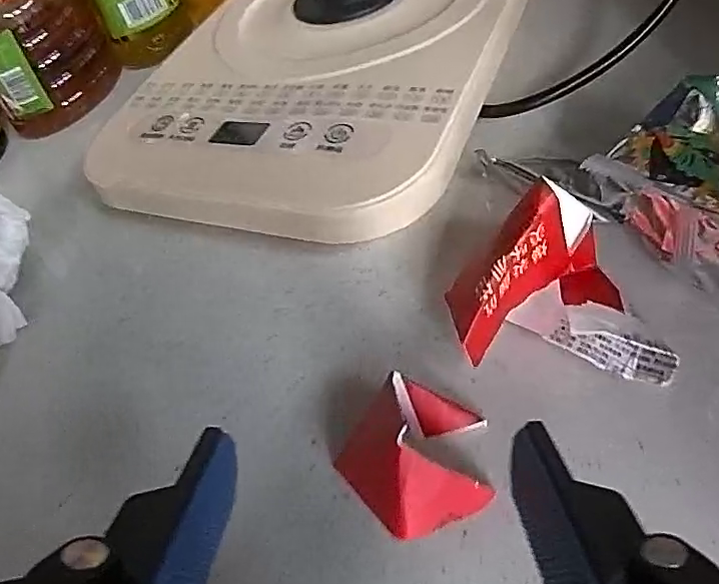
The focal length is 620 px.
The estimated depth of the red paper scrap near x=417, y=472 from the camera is 14 centimetres.
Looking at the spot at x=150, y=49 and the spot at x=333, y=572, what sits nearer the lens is the spot at x=333, y=572.
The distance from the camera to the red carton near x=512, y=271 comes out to 17 centimetres.
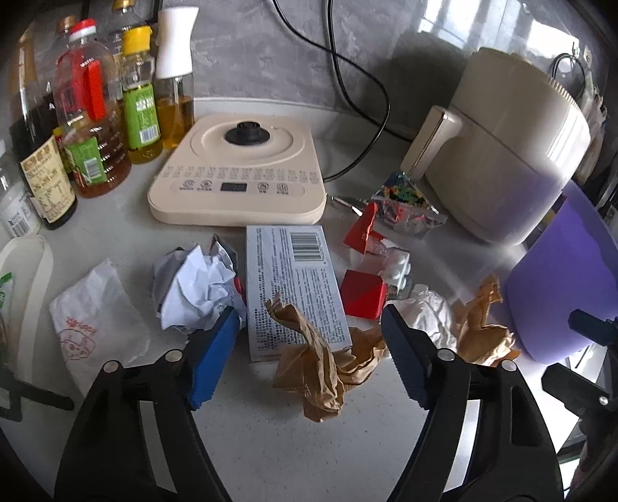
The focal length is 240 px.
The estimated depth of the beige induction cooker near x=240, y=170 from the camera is 22 centimetres.
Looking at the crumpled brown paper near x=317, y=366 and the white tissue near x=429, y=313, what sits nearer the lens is the crumpled brown paper.
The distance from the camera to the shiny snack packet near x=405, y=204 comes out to 22 centimetres.
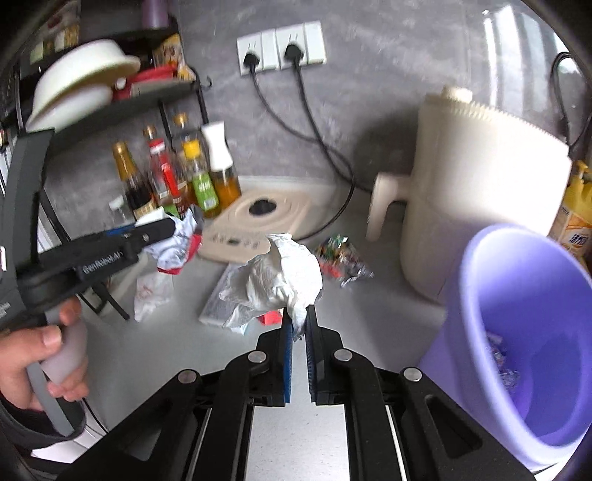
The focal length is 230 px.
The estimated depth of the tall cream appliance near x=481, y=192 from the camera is 15 centimetres.
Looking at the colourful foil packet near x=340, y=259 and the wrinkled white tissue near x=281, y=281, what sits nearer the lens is the wrinkled white tissue.
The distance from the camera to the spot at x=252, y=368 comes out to 7 centimetres.
